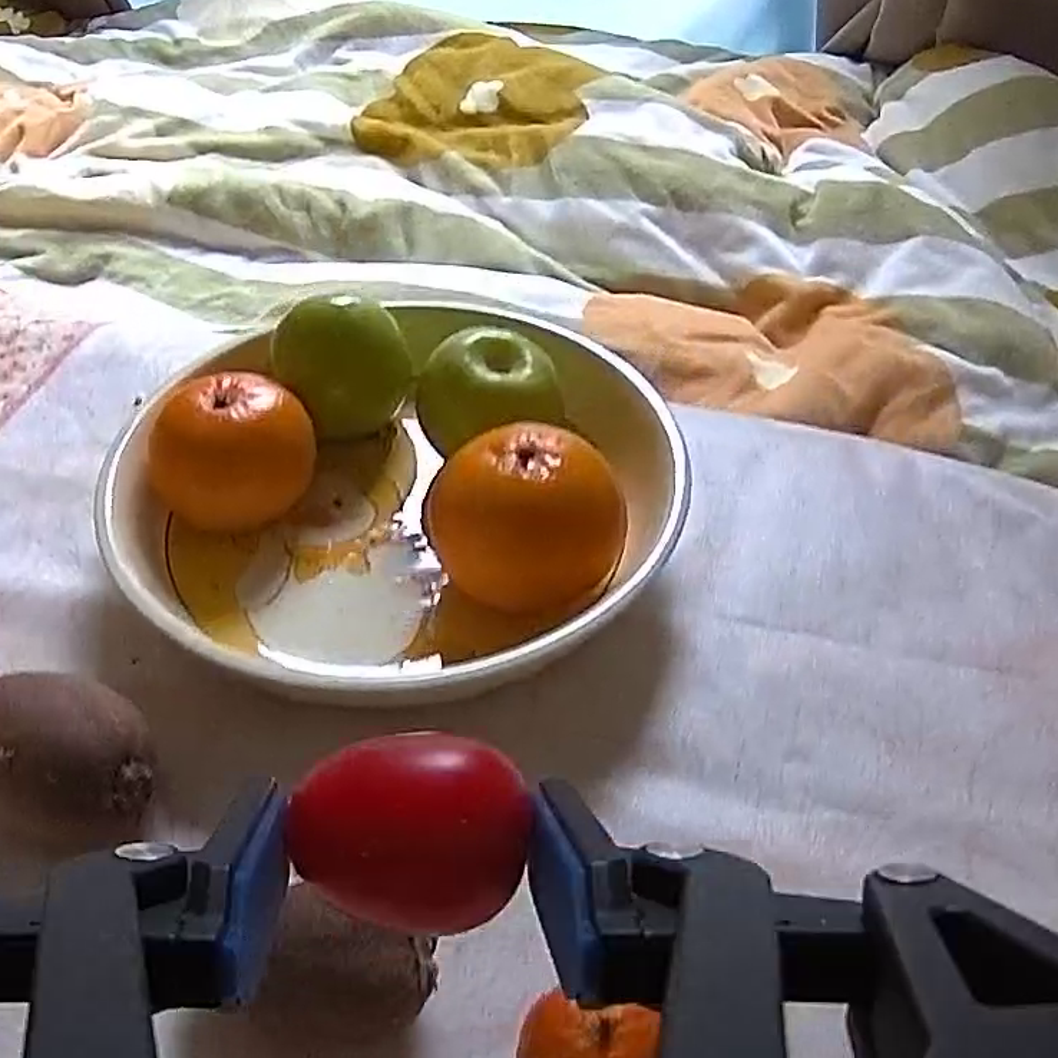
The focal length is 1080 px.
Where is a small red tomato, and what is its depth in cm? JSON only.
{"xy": [412, 825], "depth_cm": 12.9}
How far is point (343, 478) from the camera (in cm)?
40.0
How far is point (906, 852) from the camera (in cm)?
27.6
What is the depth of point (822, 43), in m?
1.236
